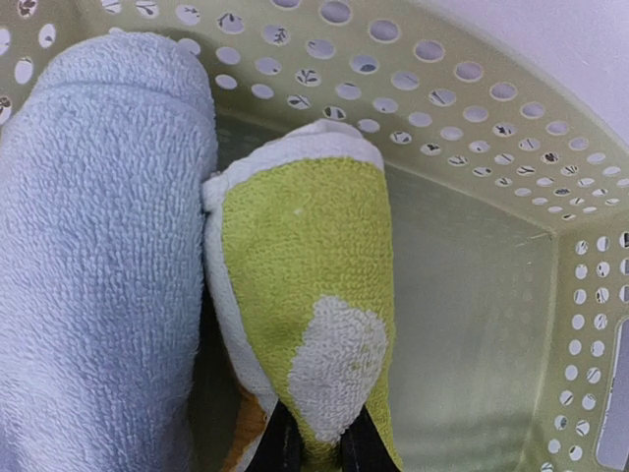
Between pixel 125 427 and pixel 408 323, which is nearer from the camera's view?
pixel 125 427

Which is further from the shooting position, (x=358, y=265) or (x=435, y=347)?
(x=435, y=347)

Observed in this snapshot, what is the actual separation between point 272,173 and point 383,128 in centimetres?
7.1

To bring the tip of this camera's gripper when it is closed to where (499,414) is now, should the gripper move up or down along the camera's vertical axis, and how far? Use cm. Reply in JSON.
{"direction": "down", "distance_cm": 4.6}

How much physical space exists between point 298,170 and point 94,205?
4.8 cm

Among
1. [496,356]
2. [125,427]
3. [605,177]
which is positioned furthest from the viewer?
[496,356]

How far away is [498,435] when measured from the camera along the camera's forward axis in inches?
5.61

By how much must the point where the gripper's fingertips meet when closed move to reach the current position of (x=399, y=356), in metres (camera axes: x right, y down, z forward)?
(0.035, 0.001, 0.042)

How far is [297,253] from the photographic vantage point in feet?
0.24

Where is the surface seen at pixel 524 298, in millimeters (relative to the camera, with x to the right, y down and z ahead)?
(116, 36, 160)

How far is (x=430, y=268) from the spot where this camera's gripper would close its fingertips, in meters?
0.08

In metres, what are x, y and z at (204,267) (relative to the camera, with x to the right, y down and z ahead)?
(-0.031, 0.010, 0.090)

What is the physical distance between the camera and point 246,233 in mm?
77

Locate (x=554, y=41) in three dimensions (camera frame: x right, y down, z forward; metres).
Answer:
(0.128, -0.102, 0.127)

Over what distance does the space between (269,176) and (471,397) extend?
0.477ft

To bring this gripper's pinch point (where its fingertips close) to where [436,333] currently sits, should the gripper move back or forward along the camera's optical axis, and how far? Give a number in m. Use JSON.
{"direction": "forward", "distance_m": 0.049}

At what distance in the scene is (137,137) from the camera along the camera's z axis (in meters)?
0.07

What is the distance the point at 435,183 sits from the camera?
155 millimetres

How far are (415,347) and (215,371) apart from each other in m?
0.09

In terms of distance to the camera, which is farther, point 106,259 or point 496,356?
point 496,356

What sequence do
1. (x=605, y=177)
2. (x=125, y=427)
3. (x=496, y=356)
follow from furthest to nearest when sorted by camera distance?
(x=496, y=356) → (x=605, y=177) → (x=125, y=427)

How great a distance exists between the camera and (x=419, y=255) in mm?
146

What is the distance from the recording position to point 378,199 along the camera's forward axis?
0.08 meters

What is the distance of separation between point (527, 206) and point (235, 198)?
0.514 ft

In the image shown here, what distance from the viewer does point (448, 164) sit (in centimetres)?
14.3

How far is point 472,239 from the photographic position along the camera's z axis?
0.16 meters

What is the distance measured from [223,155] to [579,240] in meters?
0.20
